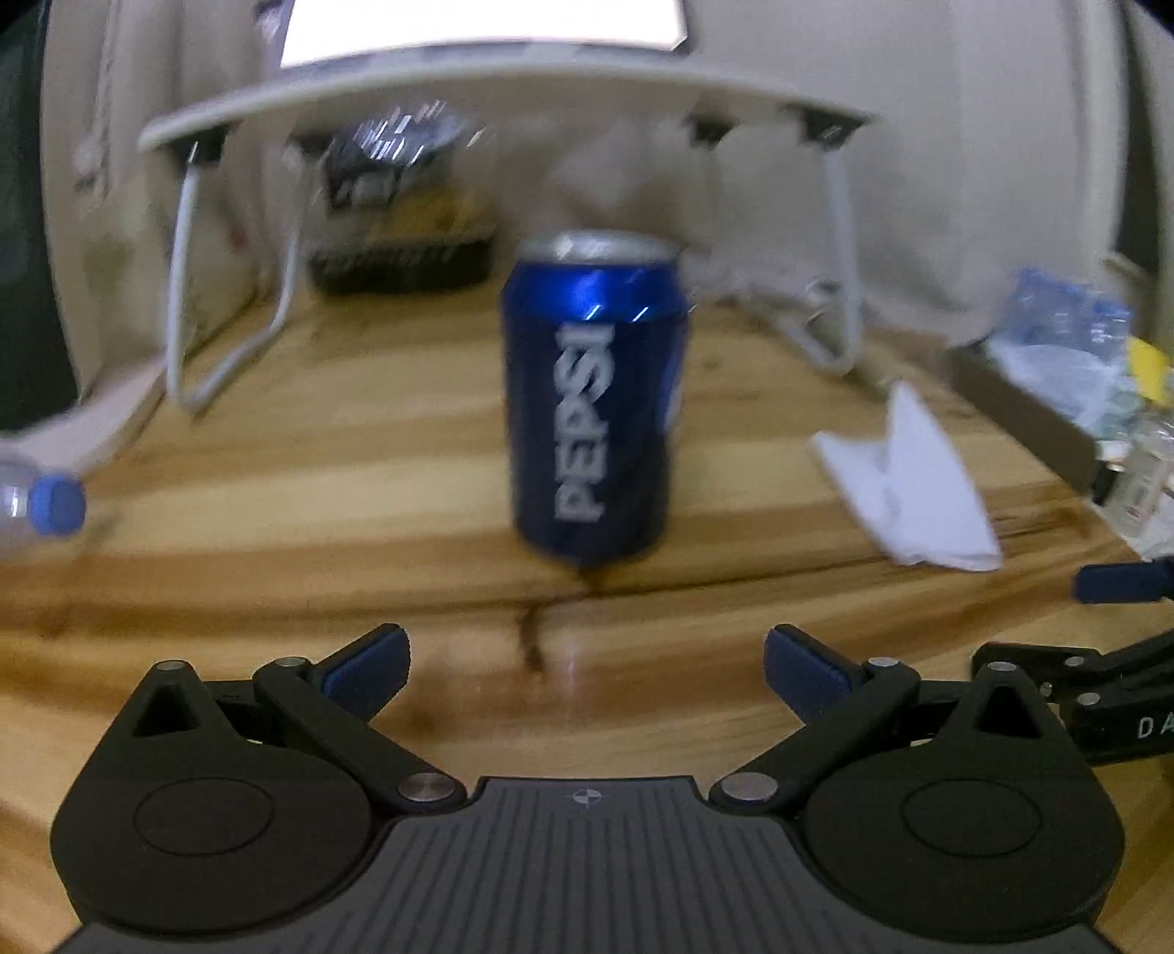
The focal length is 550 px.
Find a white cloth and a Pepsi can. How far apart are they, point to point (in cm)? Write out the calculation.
White cloth: pixel (907, 485), depth ≈ 24.9 cm
Pepsi can: pixel (593, 306), depth ≈ 17.0 cm
Gap in the image plane ≈ 17.2 cm
Depth gap = 24.9 - 17.0 = 7.9 cm
Total distance = √(gap in the image plane² + depth gap²) = √(17.2² + 7.9²) = 18.9 cm
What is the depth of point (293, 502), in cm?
23.9
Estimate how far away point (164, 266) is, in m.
0.370
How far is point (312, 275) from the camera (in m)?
0.556
